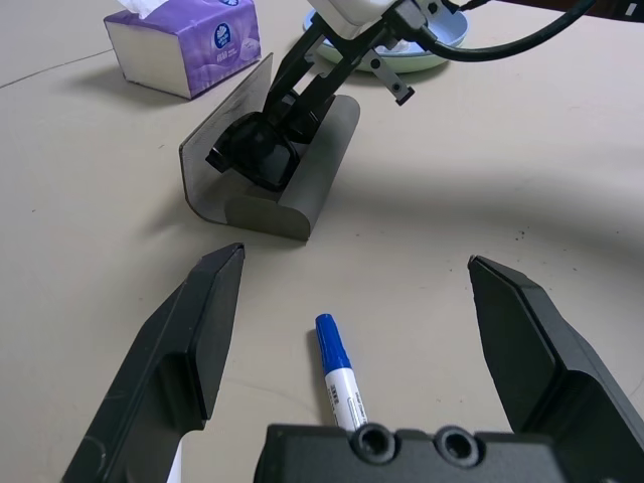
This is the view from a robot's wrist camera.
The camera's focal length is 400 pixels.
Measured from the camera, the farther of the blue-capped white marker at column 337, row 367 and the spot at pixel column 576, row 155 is the spot at pixel column 576, row 155.
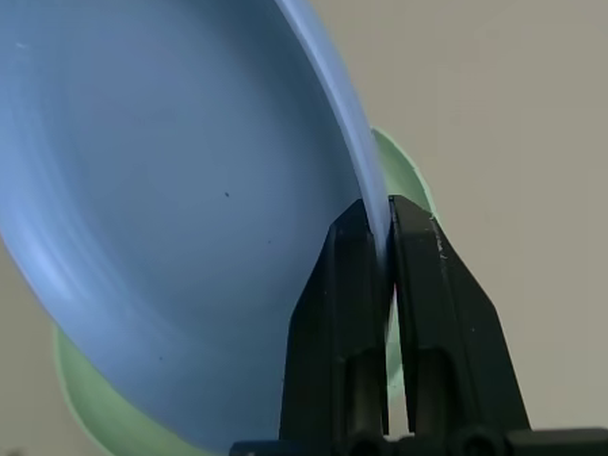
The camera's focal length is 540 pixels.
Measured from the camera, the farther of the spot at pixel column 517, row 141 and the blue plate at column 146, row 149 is the spot at pixel column 517, row 141.
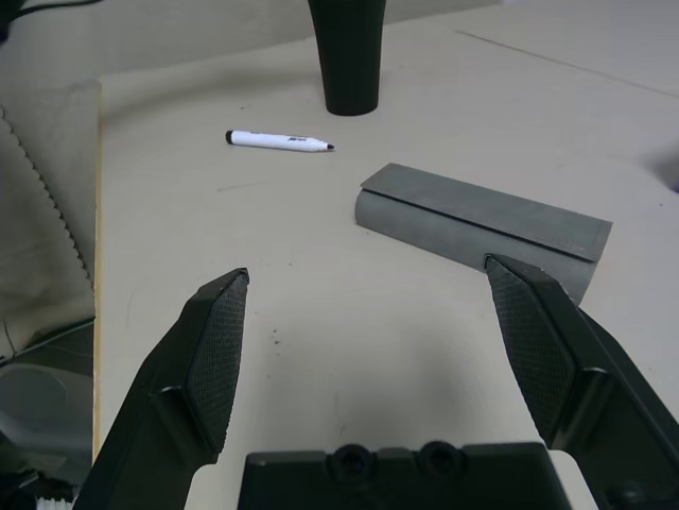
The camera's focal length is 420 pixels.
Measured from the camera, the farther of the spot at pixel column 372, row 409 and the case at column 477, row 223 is the case at column 477, row 223.
